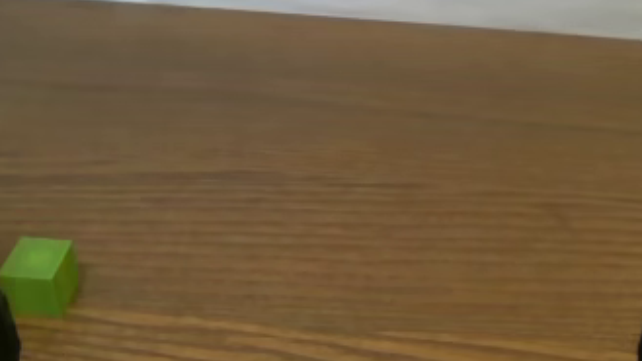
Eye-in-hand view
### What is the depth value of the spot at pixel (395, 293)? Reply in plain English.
The range from the camera to the spot at pixel (395, 293) is 34.2 cm.

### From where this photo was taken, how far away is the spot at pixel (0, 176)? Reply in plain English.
The distance between the camera and the spot at pixel (0, 176) comes out to 40.4 cm.

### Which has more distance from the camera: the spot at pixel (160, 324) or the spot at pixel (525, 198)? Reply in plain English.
Seen from the camera, of the spot at pixel (525, 198) and the spot at pixel (160, 324) the further one is the spot at pixel (525, 198).

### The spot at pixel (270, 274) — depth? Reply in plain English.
The image puts the spot at pixel (270, 274) at a depth of 34.8 cm.

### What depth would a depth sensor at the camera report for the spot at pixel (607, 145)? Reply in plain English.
The image puts the spot at pixel (607, 145) at a depth of 46.9 cm.

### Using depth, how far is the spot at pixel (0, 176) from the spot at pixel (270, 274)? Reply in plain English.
The 3D distance between the spot at pixel (0, 176) and the spot at pixel (270, 274) comes to 19.1 cm.

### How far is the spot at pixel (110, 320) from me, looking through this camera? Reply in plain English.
From the lens, the spot at pixel (110, 320) is about 31.5 cm away.

